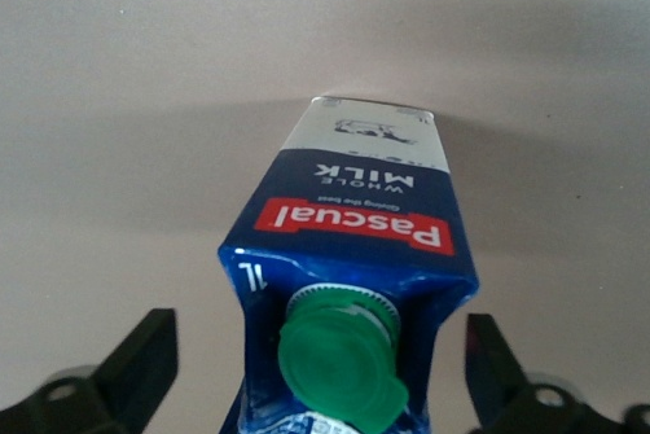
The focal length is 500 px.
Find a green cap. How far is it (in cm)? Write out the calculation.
Location: (339, 333)
Endpoints: (343, 285), (343, 420)
Apparent size = 420 - 285 = 135 px
Physical size ≈ 3.4 cm
Distance from the camera = focal length * physical size / apparent size = 500 * 3.4 / 135 = 12.6 cm
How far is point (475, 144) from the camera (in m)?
0.314
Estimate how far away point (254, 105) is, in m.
0.315
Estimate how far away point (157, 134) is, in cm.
32.4
